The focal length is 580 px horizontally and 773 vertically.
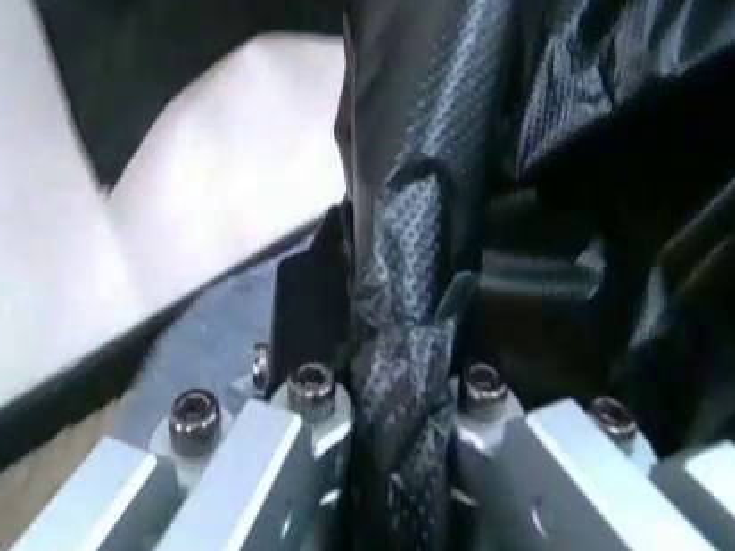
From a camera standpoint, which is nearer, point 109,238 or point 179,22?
point 179,22

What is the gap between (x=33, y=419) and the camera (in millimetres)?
473

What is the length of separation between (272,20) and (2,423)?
0.33 metres

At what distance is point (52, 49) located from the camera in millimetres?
295

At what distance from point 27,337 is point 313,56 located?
29.1cm

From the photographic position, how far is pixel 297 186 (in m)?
0.54

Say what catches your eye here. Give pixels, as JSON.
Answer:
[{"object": "garbage bag", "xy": [409, 345]}]

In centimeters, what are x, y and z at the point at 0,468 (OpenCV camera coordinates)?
(-31.9, 12.6, 47.5)

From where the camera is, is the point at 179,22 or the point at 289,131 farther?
the point at 289,131

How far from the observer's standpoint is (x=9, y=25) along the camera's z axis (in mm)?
334

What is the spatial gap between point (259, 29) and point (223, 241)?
0.518 ft

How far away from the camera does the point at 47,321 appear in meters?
0.44

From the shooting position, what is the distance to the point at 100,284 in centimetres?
45.5

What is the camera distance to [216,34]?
392 millimetres

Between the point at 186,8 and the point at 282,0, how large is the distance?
0.08 m

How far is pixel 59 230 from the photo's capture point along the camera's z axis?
0.41 metres

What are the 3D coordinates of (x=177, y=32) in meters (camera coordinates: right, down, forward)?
(-0.123, -0.118, 0.359)
